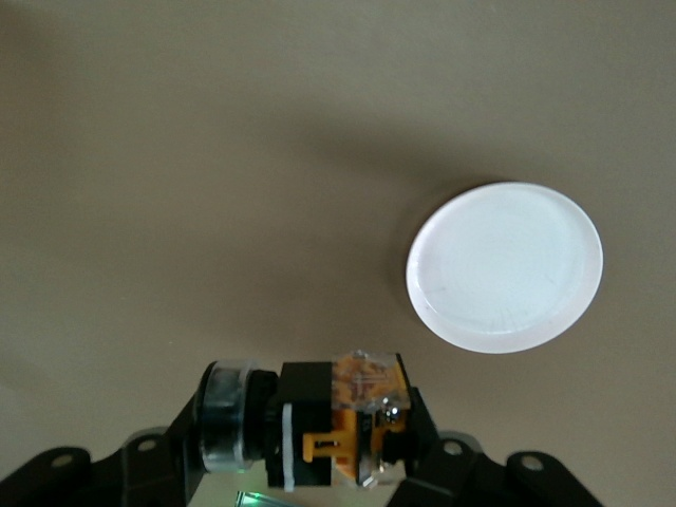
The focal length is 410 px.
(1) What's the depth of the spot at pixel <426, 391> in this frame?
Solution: 0.491 metres.
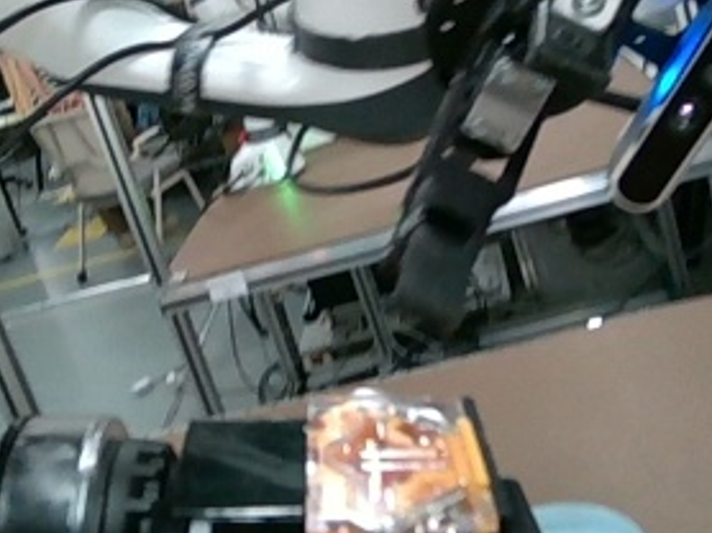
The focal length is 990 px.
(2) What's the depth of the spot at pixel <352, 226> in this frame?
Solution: 2.128 metres.
